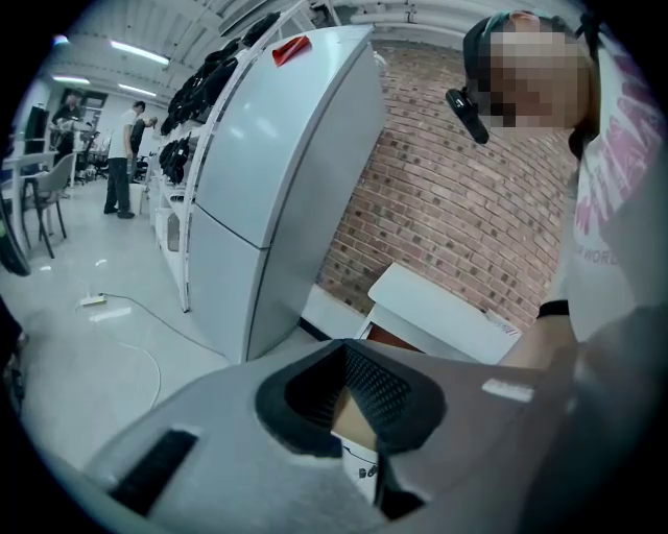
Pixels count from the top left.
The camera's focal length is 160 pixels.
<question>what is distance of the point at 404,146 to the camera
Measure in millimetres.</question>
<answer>770</answer>
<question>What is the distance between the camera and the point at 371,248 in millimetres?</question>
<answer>930</answer>
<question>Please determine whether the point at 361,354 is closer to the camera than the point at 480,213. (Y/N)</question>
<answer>Y</answer>
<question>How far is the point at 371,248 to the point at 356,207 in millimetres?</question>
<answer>272</answer>
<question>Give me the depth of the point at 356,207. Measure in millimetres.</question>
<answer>935</answer>
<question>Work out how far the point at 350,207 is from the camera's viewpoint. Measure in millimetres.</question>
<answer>951</answer>
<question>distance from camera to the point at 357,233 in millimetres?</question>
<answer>952</answer>
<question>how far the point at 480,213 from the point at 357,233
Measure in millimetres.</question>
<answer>718</answer>
